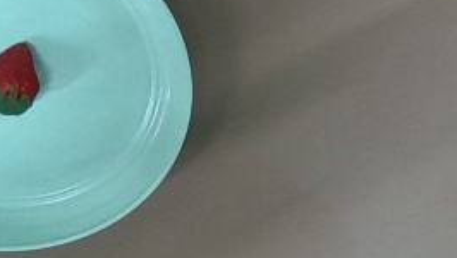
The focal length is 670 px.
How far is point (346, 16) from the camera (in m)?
0.41
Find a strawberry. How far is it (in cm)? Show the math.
Position in the image: (7, 76)
Opposite edges: (7, 49), (7, 114)
Apparent size = 114 - 49 = 65 px
True size ~ 3.5 cm
Depth = focal length * true size / apparent size = 670 * 3.5 / 65 = 36.1 cm
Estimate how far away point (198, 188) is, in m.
0.43
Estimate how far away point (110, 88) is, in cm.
38.5
